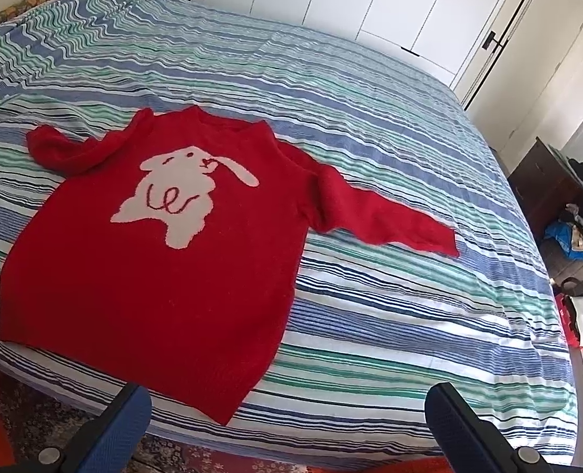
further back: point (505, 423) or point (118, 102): Point (118, 102).
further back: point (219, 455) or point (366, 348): Point (219, 455).
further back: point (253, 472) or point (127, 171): Point (253, 472).
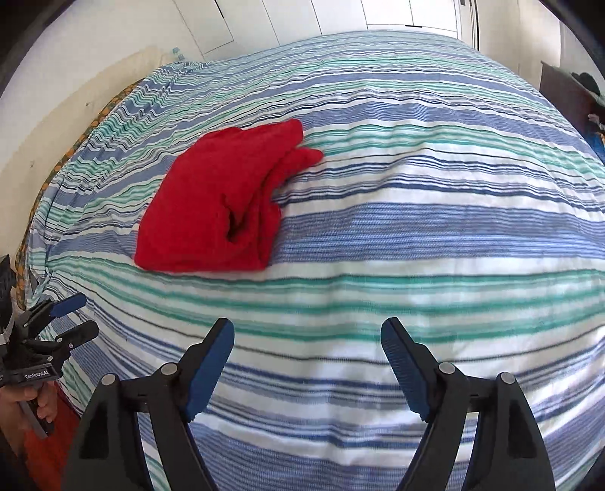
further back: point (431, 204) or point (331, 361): Point (431, 204).
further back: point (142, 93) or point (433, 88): Point (142, 93).
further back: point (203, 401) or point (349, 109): Point (349, 109).
